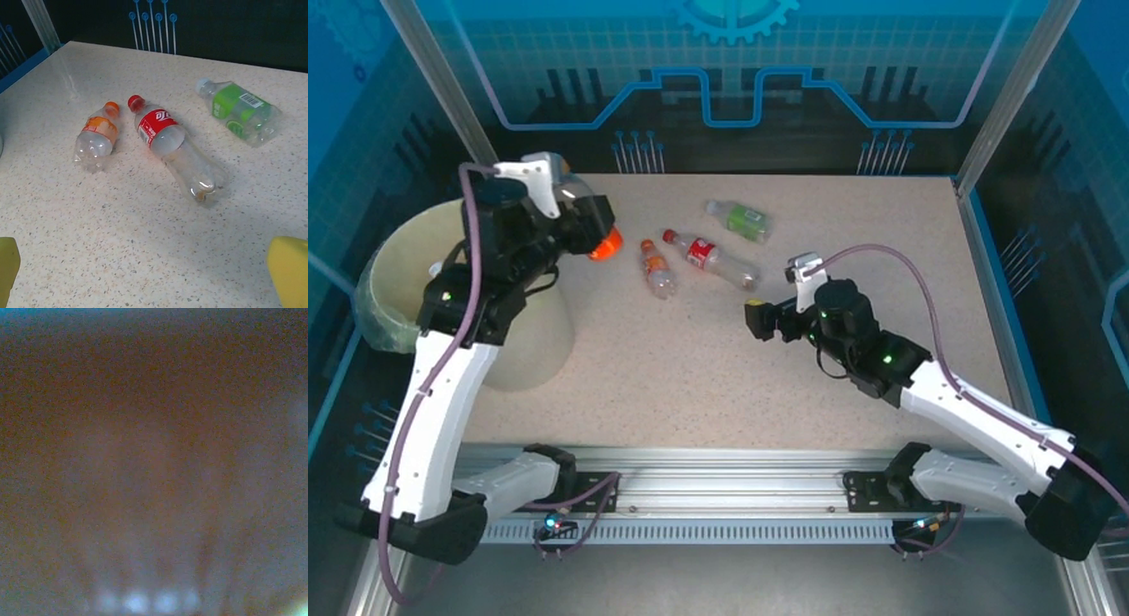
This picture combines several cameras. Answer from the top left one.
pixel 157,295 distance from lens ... 28.6 cm.
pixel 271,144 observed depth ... 40.7 cm.
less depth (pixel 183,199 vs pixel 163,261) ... Pixel 163,261.
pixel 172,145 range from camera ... 37.8 cm.
